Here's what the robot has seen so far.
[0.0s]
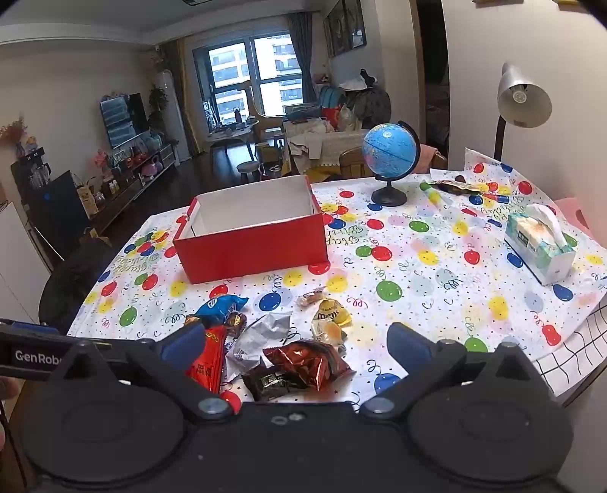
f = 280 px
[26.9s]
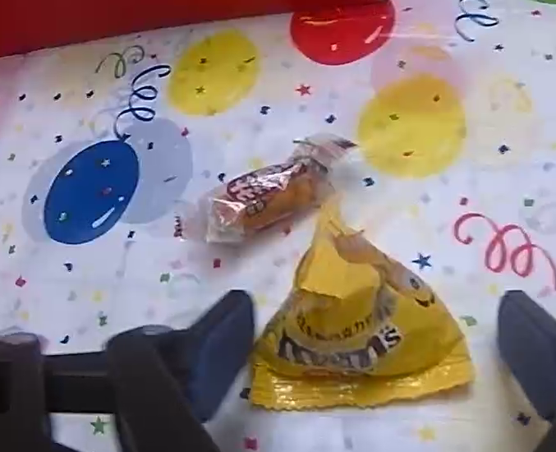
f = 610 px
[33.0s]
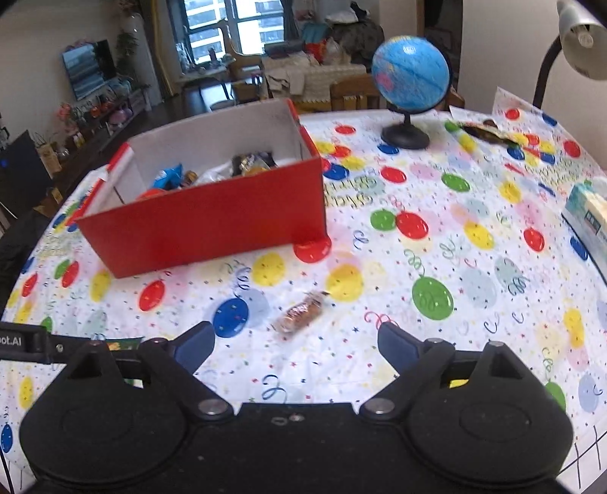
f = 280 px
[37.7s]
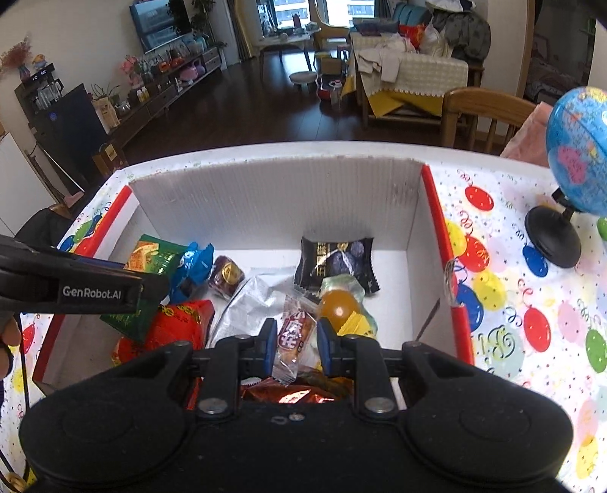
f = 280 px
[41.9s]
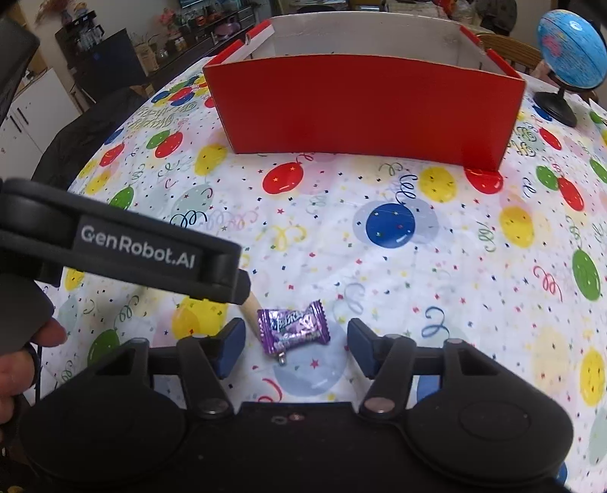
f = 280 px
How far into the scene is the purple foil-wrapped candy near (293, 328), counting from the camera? 0.18 meters
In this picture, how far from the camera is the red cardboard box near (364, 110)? 0.22 meters
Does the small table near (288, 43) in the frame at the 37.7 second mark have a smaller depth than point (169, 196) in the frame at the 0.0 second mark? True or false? true
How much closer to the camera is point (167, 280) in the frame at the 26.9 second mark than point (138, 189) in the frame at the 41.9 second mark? 0.10 meters
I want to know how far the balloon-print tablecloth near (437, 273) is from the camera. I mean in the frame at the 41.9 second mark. 0.19 meters
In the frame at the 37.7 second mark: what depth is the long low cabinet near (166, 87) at 2.50 meters
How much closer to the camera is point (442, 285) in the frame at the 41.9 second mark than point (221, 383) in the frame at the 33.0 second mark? 0.05 meters
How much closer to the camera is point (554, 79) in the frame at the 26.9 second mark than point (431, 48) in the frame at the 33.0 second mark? 0.12 meters
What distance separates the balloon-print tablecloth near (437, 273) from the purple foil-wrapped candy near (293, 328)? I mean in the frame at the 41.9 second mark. 0.11 meters
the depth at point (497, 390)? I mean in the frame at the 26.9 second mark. 0.16 meters
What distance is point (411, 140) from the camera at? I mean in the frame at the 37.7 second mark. 1.68 meters
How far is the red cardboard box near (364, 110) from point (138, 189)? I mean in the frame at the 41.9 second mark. 0.27 meters
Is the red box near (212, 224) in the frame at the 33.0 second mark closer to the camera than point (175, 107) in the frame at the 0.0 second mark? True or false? true
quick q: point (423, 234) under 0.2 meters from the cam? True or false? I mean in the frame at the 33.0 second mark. false
